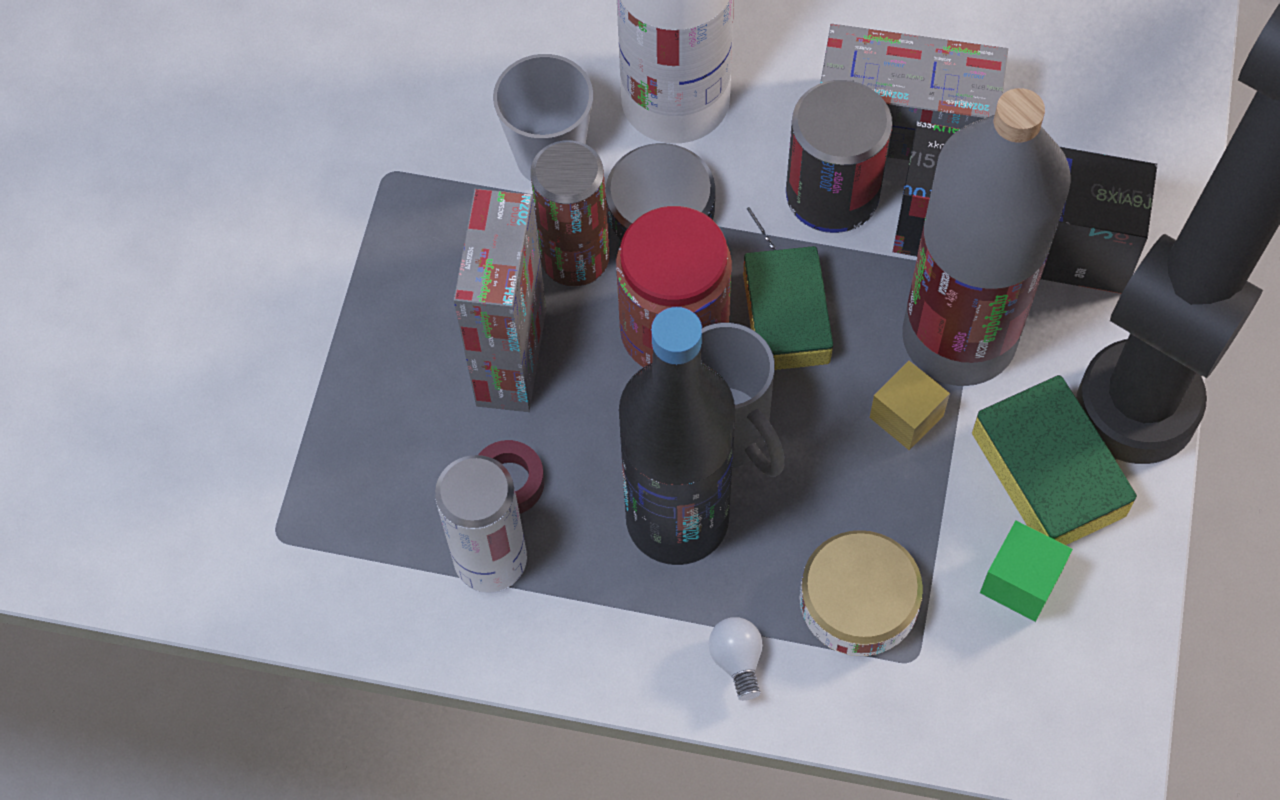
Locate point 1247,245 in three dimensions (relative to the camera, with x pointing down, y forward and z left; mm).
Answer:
(-99, 1319, -388)

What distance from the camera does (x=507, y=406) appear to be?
1.55 m

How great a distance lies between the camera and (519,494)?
1502mm

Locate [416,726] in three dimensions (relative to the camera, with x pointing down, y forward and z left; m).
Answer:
(0.370, 2.343, 0.254)

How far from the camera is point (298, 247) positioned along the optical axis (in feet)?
5.30

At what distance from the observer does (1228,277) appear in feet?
4.39

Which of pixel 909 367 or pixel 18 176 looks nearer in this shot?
pixel 909 367

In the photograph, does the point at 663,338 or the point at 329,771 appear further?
the point at 329,771

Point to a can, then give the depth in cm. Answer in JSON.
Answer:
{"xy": [481, 523], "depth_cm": 137.2}

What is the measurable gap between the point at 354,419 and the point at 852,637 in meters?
0.41

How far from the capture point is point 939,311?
1468 millimetres

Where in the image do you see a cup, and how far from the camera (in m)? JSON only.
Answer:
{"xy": [542, 105], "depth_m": 1.628}

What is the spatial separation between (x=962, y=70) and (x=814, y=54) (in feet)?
0.48

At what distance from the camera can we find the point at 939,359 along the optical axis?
1.53 meters

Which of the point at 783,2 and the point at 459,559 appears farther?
the point at 783,2

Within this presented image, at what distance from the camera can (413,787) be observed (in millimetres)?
2314

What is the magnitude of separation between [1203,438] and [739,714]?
1205mm

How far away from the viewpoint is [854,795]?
2.30 meters

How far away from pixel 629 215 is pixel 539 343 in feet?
0.40
